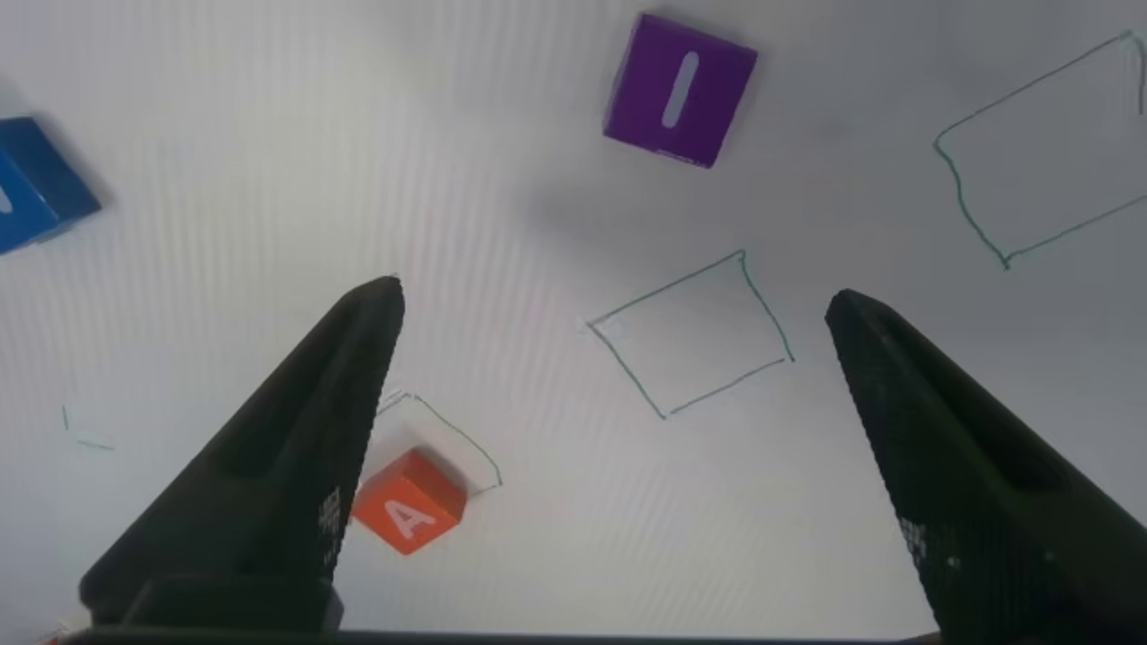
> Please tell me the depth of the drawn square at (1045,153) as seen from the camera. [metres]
0.160
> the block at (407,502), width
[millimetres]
33
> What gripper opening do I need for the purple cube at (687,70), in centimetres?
2.9
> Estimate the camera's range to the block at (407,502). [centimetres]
20.7
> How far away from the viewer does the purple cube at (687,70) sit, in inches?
5.5
